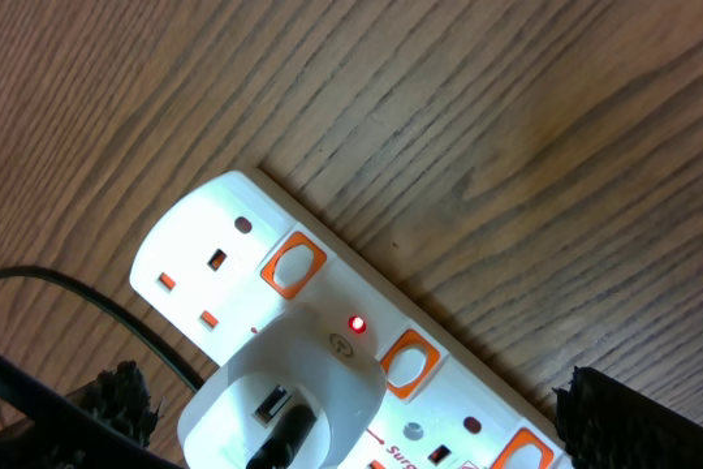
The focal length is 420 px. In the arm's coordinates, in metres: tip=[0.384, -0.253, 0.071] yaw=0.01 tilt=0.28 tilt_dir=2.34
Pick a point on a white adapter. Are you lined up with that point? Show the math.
White adapter: at (346, 382)
Going straight down, the gripper lands at: (400, 288)
Offset right in the image ≈ -0.011 m
Offset up in the image ≈ -0.020 m
Image right, in the arm's axes = (cos(yaw), sin(yaw)) = (cos(0.01), sin(0.01)) = (1.000, 0.010)
Image up, in the arm's axes = (-sin(yaw), cos(yaw)) = (-0.010, 1.000)
Move = offset right × image right + offset up × image up = -0.011 × (1.000, 0.010) + (-0.020) × (-0.010, 1.000) = (-0.011, -0.020) m
New position = tip + move = (0.384, -0.253) + (-0.011, -0.020) = (0.373, -0.273) m
Distance to move = √((-0.011)² + (-0.020)²) = 0.023 m
Lined up (within 0.02 m)? 0.023 ≥ 0.02, so no
